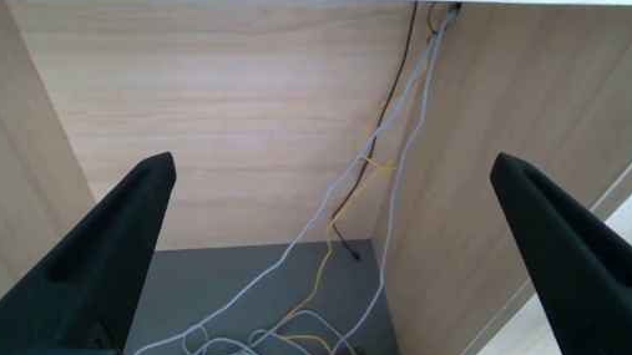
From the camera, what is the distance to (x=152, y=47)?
71.6cm

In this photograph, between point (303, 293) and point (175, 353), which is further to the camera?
point (303, 293)

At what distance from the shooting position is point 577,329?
3.65 inches

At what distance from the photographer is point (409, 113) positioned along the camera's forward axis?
0.87m

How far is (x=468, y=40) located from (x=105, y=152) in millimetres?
745

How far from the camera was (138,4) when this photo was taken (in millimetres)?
672

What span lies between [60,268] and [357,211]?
1.05 metres

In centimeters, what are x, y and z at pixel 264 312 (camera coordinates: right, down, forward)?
(-13.5, 35.1, 104.8)

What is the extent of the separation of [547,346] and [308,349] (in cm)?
54.4

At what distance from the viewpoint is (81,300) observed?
73 millimetres

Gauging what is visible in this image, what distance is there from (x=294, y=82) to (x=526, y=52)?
0.42m

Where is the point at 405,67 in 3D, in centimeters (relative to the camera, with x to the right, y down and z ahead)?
(17.2, -21.1, 80.0)

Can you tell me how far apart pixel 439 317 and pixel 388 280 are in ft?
0.92

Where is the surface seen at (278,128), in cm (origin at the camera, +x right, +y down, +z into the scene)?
(-8.3, -10.3, 88.5)

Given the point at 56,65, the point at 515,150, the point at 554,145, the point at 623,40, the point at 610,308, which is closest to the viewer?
the point at 610,308

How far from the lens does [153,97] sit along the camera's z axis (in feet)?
2.58

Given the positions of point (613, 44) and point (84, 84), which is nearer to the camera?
point (613, 44)

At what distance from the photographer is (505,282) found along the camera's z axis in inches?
23.42

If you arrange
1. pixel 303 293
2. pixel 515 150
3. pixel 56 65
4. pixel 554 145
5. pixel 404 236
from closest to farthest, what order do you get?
pixel 554 145, pixel 515 150, pixel 56 65, pixel 404 236, pixel 303 293

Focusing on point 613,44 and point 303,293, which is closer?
point 613,44

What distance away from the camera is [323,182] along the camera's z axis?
102.3cm

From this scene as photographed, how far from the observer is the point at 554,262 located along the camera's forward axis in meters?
0.10

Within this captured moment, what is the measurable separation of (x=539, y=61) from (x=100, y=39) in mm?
678
